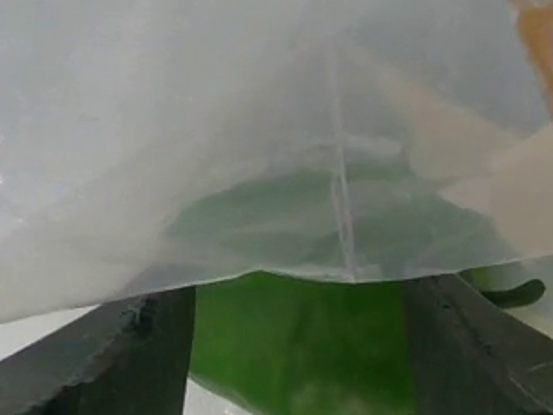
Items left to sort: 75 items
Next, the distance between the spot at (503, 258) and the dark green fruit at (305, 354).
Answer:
7.1 cm
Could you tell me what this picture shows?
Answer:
A shiny green vegetable that looks like a pepper, with a curved stem, sits partly behind a translucent plastic bag near a dark gripper.
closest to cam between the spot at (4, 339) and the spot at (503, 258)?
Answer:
the spot at (503, 258)
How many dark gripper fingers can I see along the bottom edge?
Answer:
Two
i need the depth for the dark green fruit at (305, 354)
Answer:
16.3 cm
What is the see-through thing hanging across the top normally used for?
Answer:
Holding or carrying items
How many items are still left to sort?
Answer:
There are 75 items left to sort.
